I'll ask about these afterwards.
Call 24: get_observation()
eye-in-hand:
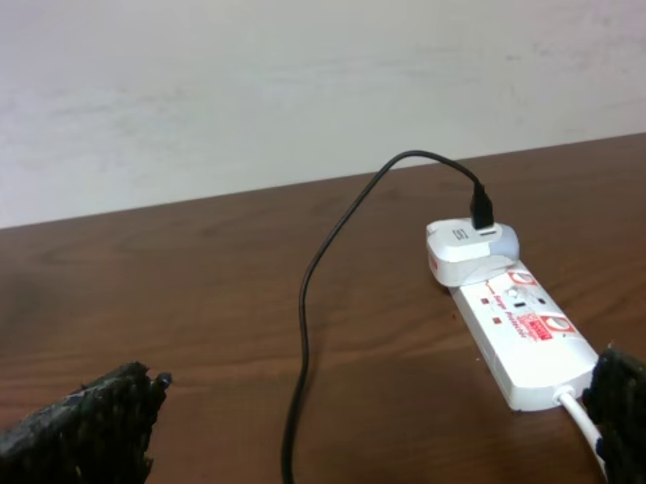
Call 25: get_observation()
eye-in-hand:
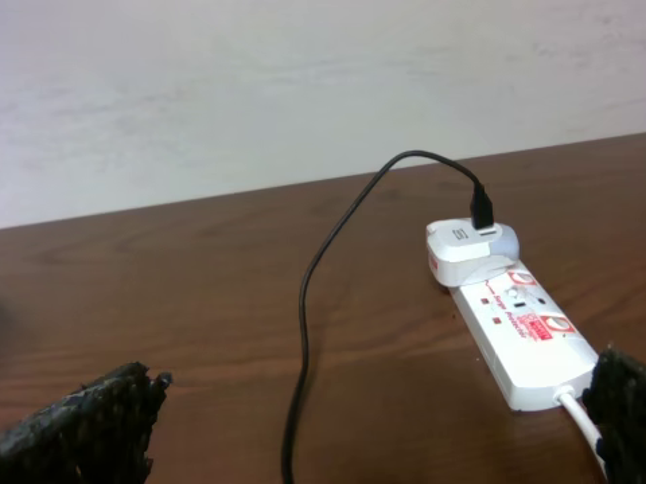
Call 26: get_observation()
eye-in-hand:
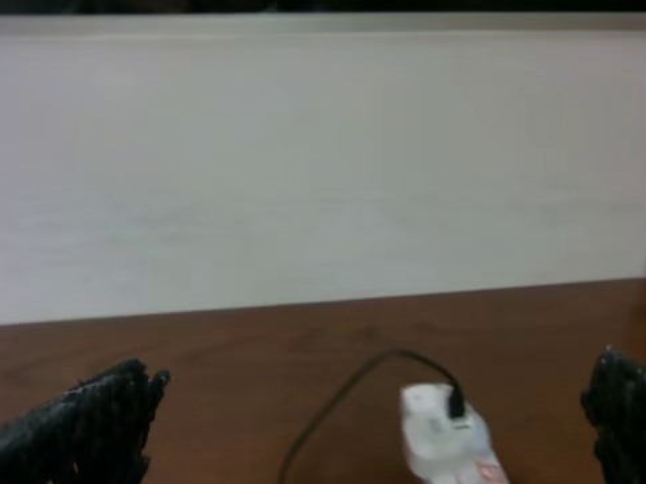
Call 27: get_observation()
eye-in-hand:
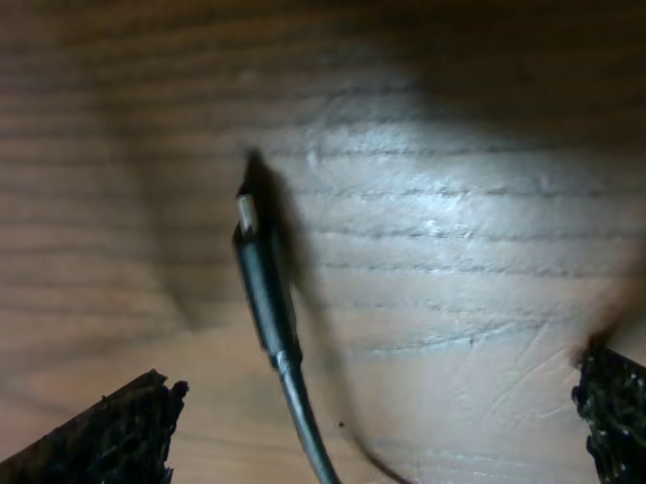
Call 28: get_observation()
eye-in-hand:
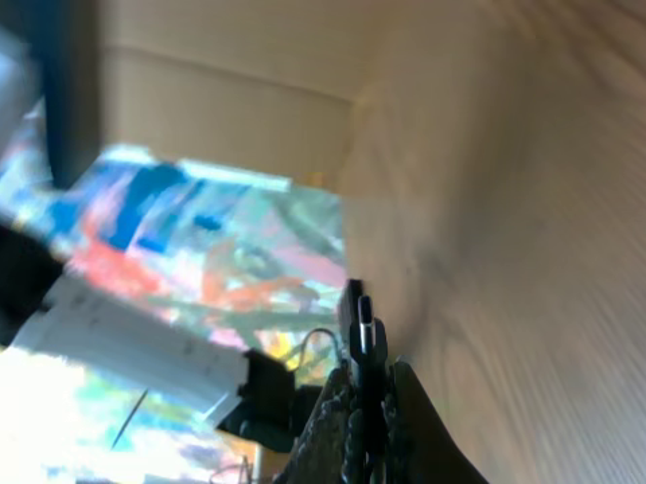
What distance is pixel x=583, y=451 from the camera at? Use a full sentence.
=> Looking through the camera, pixel x=583, y=451 is about 20.1 centimeters away.
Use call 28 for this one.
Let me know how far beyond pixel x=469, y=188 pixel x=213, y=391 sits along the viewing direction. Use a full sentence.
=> The distance from the camera to pixel x=213, y=391 exceeds that to pixel x=469, y=188 by 6.9 centimeters.
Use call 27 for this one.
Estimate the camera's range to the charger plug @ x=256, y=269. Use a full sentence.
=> The z-distance from the camera to the charger plug @ x=256, y=269 is 7.1 centimeters.
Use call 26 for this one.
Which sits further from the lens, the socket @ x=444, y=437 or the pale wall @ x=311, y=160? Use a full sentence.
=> Of the pale wall @ x=311, y=160 and the socket @ x=444, y=437, the more distant from the viewpoint is the pale wall.
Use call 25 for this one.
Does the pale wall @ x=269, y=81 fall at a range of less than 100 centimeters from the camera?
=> yes
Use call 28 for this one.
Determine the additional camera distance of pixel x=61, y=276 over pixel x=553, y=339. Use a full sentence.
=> The difference in camera distance, pixel x=61, y=276 minus pixel x=553, y=339, is 15.7 centimeters.
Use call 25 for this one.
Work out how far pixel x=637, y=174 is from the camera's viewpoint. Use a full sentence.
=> Pixel x=637, y=174 has a depth from the camera of 50.3 centimeters.
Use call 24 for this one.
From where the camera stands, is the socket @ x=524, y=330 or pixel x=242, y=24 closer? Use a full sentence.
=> Between the socket @ x=524, y=330 and pixel x=242, y=24, the one more in the foreground is the socket @ x=524, y=330.
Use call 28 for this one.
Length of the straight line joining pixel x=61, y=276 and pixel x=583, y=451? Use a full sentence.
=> Going straight from pixel x=61, y=276 to pixel x=583, y=451 covers 40.2 centimeters.
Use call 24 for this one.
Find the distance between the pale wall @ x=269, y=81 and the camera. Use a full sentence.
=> From where the picture was taken, the pale wall @ x=269, y=81 is about 55.6 centimeters away.
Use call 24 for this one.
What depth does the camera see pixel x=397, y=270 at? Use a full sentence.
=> In camera coordinates, pixel x=397, y=270 has a depth of 41.5 centimeters.
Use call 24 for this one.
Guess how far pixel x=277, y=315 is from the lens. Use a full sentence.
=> Along the camera's viewing axis, pixel x=277, y=315 is 38.6 centimeters out.
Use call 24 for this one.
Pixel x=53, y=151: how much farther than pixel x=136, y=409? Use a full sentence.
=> From the camera, pixel x=53, y=151 is more distant than pixel x=136, y=409 by 49.6 centimeters.
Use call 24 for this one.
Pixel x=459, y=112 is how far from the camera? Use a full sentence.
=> Pixel x=459, y=112 sits 58.5 centimeters from the camera.
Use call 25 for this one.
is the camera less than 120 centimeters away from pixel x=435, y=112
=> yes
